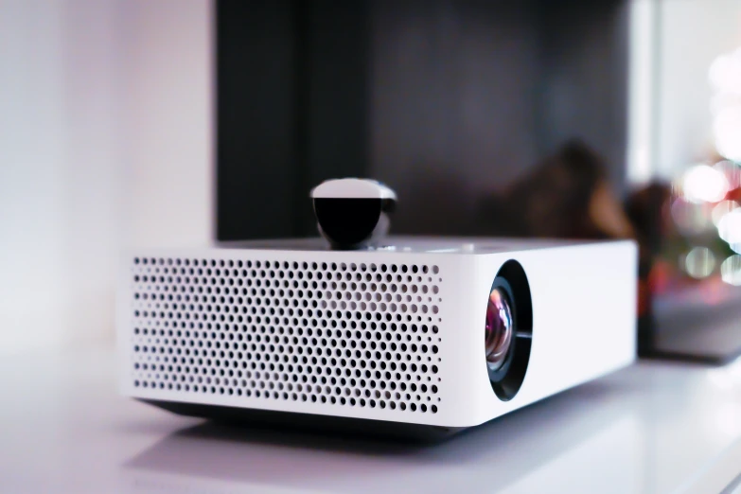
Q1. Please give distance of the lens bezel at (521, 329) from the black base of projector at (309, 421). Report lengths in m.
A1. 0.121 metres

Q2. Please report the distance between the lens and the projector lens. Report lengths in m.
A2. 0.677 metres

Q3. depth of the perforated vent panel at (289, 331)
Report lengths in m.
A3. 0.670 metres

